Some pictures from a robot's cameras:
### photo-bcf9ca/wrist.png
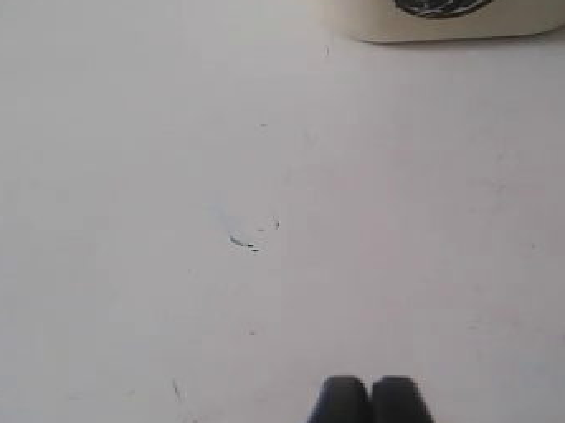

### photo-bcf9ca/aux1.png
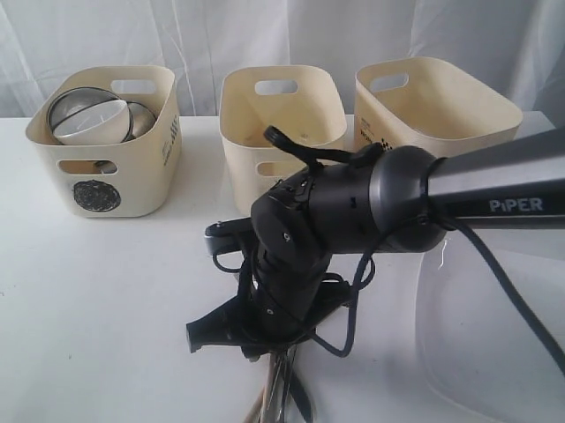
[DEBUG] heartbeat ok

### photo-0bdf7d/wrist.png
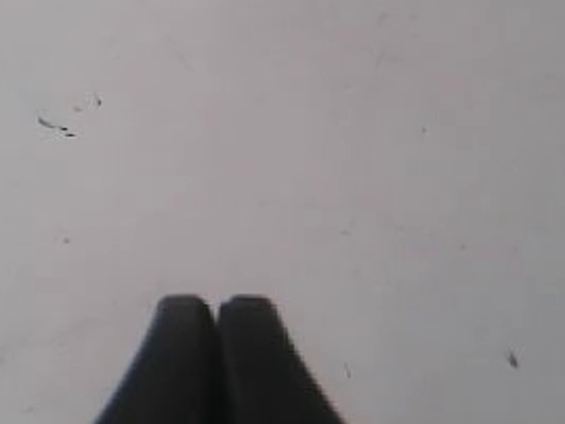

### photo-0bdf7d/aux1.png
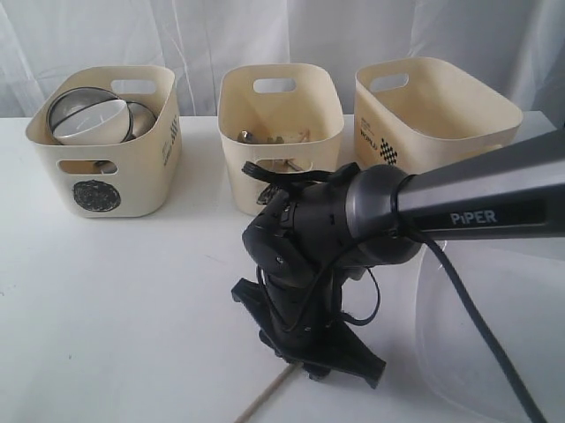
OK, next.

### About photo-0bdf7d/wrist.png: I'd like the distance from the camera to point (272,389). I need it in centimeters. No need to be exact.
10cm

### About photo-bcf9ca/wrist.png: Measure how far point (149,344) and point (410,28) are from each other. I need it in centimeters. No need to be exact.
22cm

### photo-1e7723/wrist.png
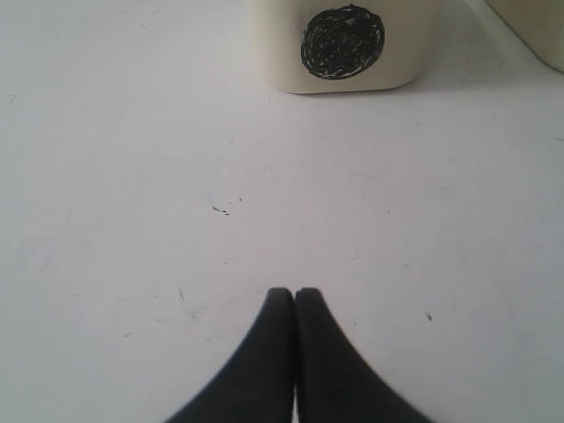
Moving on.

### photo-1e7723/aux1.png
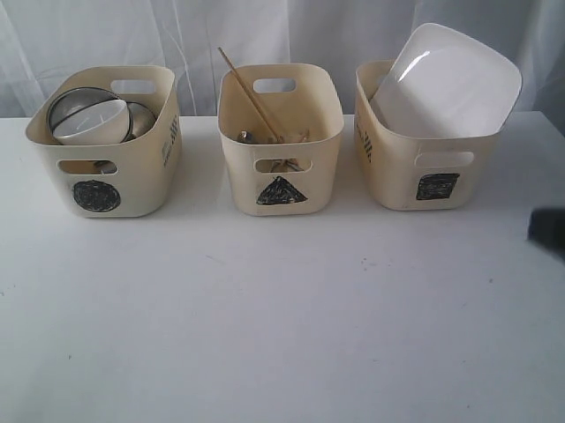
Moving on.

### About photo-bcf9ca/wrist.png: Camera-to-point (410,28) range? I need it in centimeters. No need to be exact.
41cm

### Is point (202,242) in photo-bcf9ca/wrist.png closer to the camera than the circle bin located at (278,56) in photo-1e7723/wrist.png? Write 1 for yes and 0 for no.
1

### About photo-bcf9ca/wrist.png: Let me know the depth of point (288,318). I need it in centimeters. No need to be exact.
30cm

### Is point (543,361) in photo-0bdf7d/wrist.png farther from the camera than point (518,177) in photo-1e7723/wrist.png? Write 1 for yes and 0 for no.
0

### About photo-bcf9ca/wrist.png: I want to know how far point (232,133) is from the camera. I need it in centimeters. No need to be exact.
38cm

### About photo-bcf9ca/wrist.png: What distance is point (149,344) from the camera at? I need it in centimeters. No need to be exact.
29cm

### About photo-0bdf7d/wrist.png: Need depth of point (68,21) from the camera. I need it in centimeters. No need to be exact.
35cm

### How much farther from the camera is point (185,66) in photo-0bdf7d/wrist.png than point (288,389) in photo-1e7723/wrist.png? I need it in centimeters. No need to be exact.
26cm

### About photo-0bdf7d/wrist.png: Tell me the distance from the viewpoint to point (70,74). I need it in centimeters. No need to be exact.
33cm

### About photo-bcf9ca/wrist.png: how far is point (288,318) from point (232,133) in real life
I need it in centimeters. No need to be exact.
12cm

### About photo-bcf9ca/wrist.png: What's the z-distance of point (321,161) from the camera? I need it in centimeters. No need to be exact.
36cm

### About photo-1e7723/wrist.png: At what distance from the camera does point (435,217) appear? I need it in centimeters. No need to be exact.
31cm

